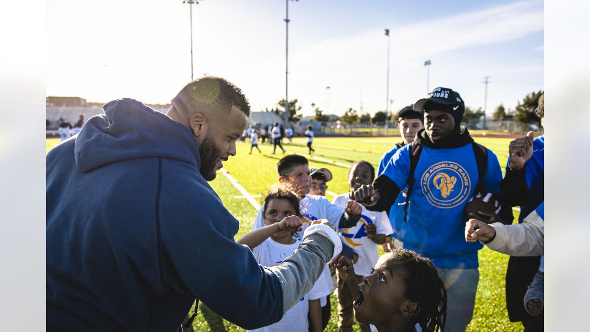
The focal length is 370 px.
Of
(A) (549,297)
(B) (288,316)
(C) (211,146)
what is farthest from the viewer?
(B) (288,316)

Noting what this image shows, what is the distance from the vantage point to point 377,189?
277 cm

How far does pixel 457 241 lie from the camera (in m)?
2.75

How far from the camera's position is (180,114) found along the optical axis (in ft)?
5.57

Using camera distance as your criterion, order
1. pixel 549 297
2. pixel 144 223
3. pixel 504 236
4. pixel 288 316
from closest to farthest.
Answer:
1. pixel 549 297
2. pixel 144 223
3. pixel 504 236
4. pixel 288 316

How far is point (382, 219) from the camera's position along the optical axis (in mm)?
3572

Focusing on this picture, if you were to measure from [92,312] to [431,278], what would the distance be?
1809 millimetres

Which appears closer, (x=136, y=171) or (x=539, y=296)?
(x=136, y=171)

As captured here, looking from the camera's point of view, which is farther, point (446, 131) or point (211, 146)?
point (446, 131)

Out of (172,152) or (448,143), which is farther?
(448,143)

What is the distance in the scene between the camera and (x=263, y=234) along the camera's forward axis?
238cm

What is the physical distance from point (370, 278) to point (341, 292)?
125 centimetres

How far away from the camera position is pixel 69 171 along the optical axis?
4.69ft

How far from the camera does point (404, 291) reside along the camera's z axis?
2129 millimetres

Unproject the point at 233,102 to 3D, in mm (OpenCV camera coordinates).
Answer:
(-295, -302, 1753)

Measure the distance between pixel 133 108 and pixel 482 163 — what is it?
244cm

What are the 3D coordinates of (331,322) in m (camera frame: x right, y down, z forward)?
(0.35, 1.49, 3.52)

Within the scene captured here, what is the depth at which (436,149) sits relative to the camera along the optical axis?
281 centimetres

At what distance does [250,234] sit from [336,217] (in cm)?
105

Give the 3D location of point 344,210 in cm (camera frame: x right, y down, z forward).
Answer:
(44, 41, 332)

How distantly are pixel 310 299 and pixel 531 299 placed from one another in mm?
1571

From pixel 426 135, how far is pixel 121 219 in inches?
92.8

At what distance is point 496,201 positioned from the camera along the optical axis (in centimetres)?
260
